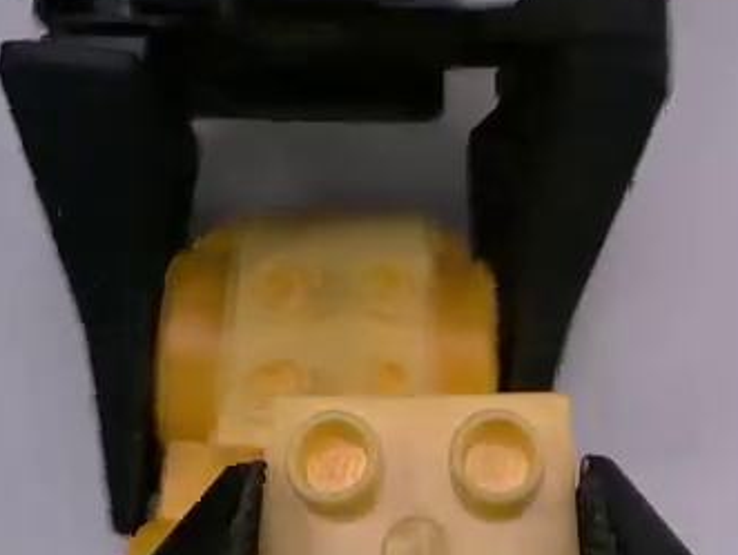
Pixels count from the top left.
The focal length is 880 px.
Measure the straight-line distance from point <119, 76> to point <239, 391>.
(A) 4.9 cm (B) 23.0 cm (C) 49.6 cm (D) 10.7 cm

(A) 4.9 cm

Measure the straight-line distance from point <32, 145> to point <212, 471>.
(A) 5.7 cm (B) 11.8 cm

(A) 5.7 cm

Measure the straight-line distance from point <311, 134> to point <204, 295>.
(A) 7.1 cm (B) 11.9 cm

(A) 7.1 cm

Which object lies further away from the lens, point <212, 471> or point <311, 134>?
(A) point <212, 471> (B) point <311, 134>

(B) point <311, 134>

Could you estimate how far point <204, 295> is from the camera?
(A) 39.7 cm (B) 24.0 cm (C) 14.5 cm

(C) 14.5 cm

Work out how far point <32, 145> is from the camera's viewpoint.
(A) 6.9 cm (B) 12.7 cm

(B) 12.7 cm

